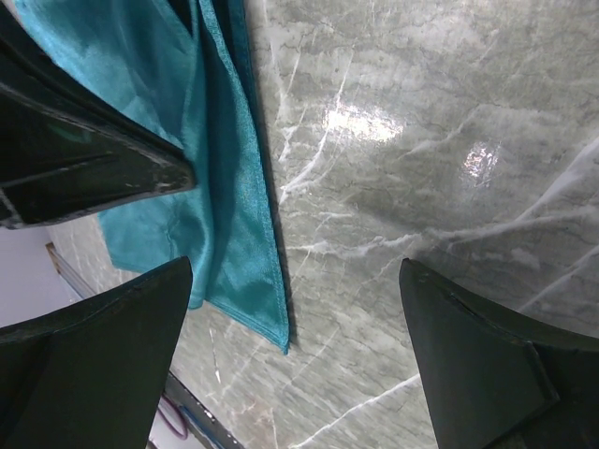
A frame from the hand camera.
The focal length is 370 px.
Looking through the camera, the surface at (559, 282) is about 12 centimetres away.
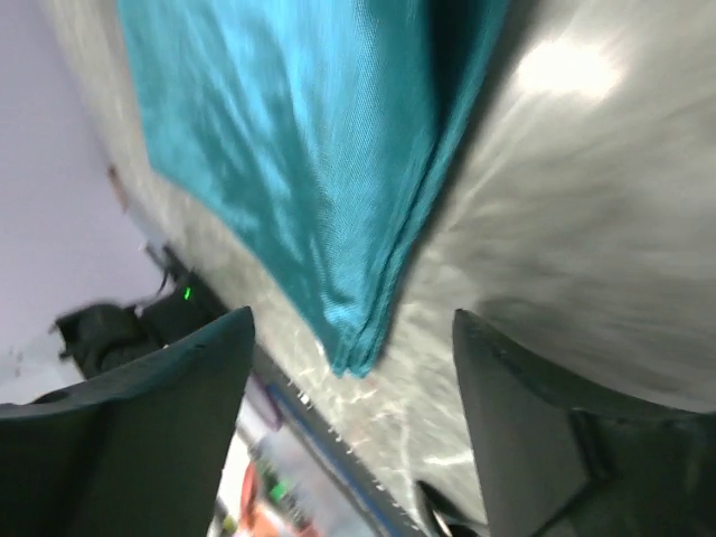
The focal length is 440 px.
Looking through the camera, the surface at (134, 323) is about 48 centimetres away.
